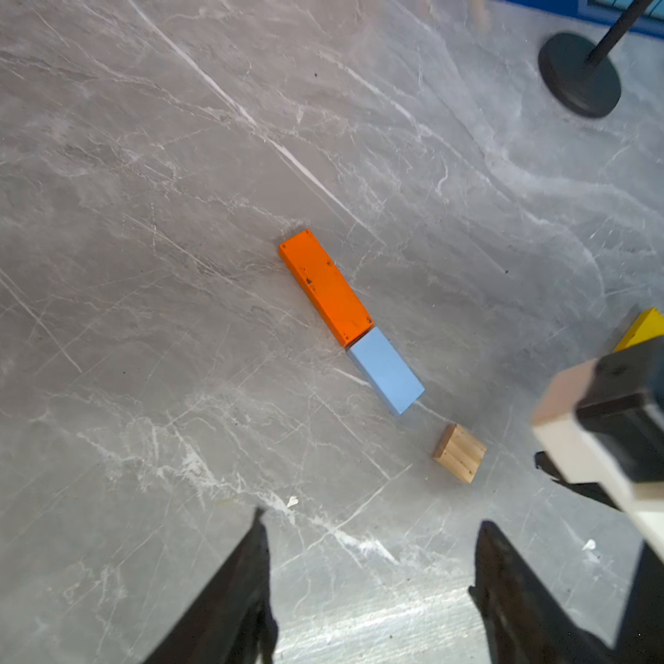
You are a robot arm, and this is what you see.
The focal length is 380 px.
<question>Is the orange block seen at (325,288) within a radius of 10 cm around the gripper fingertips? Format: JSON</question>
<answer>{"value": false}</answer>
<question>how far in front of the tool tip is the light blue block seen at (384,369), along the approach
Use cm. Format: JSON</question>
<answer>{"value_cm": 18.0}</answer>
